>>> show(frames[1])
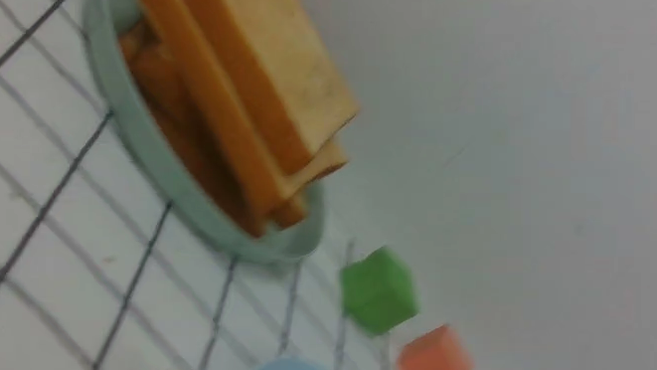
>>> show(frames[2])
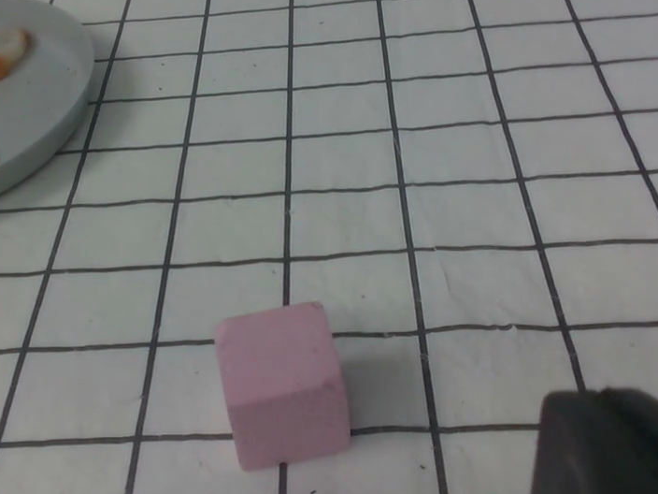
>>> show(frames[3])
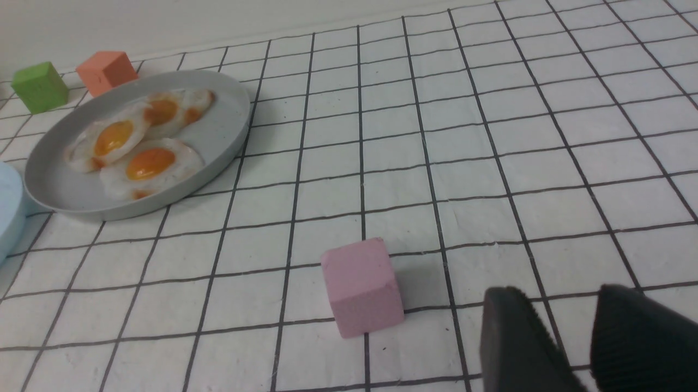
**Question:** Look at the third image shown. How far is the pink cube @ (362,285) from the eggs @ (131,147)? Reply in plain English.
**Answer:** About 0.259 m apart.

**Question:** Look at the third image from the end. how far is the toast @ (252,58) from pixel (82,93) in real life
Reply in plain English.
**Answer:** Roughly 0.080 m in a straight line.

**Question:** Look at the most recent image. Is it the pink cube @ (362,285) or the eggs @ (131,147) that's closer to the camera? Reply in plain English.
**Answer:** That would be the pink cube.

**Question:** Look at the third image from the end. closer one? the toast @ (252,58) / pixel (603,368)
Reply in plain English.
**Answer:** The toast @ (252,58).

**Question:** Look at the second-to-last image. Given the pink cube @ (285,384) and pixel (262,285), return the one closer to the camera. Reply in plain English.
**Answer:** The pink cube @ (285,384).

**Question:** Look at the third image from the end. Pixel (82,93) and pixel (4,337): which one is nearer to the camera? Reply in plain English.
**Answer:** That's pixel (4,337).

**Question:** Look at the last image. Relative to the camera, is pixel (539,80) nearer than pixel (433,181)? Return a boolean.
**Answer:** false

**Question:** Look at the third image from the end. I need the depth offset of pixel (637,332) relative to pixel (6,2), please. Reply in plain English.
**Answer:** About 0.273 m further away.

